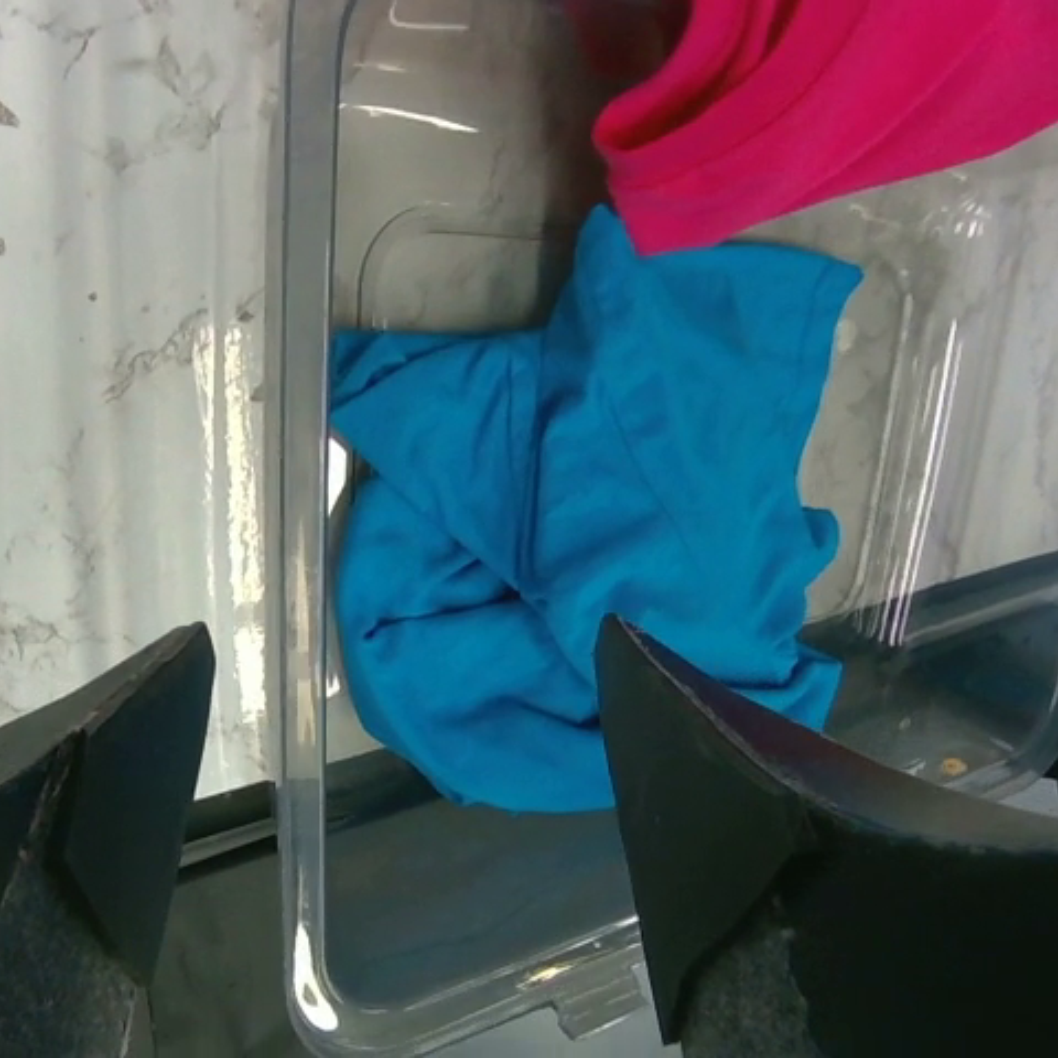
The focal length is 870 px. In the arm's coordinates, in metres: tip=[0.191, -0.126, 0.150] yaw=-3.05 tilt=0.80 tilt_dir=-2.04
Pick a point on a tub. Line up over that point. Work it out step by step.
Tub: pixel (292, 552)
Where the gripper would land: (281, 564)
Offset right in the picture ≈ 0.003 m
Offset up in the picture ≈ 0.003 m
Picture right, in the arm's axes = (cos(yaw), sin(yaw)) = (cos(-3.05), sin(-3.05)) = (-0.996, -0.091)
Picture up, in the arm's axes = (-sin(yaw), cos(yaw)) = (0.091, -0.996)
Move = offset right * picture right + offset up * picture up = 0.003 * (-0.996, -0.091) + 0.003 * (0.091, -0.996) = (-0.003, -0.003) m
Target = tip + move = (0.191, -0.126) + (-0.003, -0.003) = (0.188, -0.129) m
Distance to move = sqrt((-0.003)^2 + (-0.003)^2) = 0.004 m
Lined up before the move (within 0.02 m)? 0.004 < 0.02, so yes
